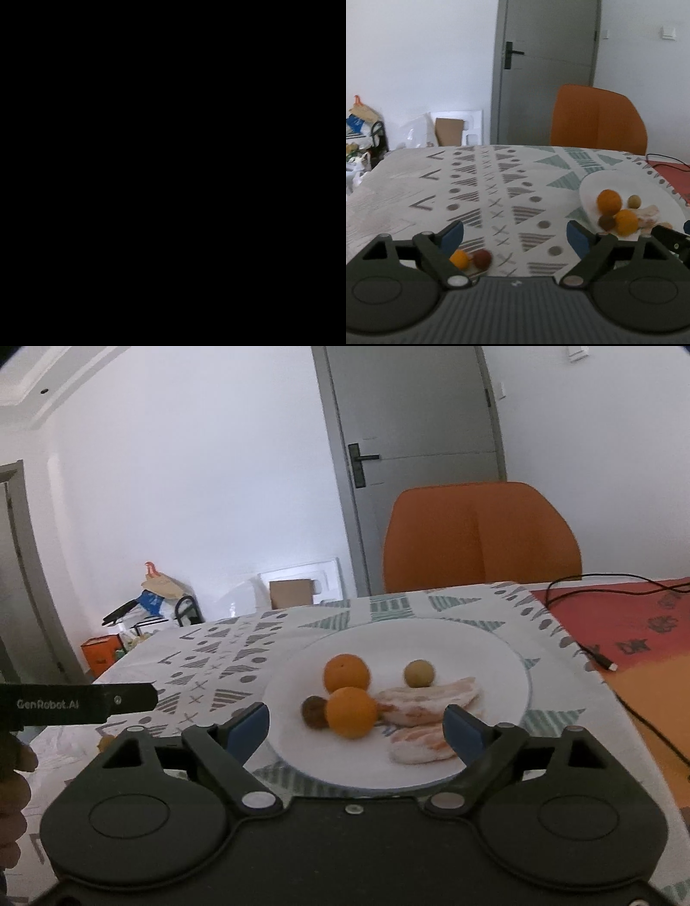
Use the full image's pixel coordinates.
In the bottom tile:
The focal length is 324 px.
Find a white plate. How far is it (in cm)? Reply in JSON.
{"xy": [479, 648], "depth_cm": 26.8}
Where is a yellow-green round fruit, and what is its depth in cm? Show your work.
Position in the image: (418, 673)
Edges: (403, 674), (435, 672)
Size in pixels = √((435 − 403)² + (674 − 672)²) = 32 px
Real size ≈ 2.7 cm
Depth = focal length × real size ÷ size in pixels = 324 × 2.7 ÷ 32 = 27.3 cm
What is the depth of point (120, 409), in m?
1.29
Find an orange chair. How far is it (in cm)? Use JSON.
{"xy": [481, 535], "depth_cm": 70.2}
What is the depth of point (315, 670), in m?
0.29
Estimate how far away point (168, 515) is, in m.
1.62
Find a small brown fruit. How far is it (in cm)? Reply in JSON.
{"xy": [314, 711], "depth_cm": 24.3}
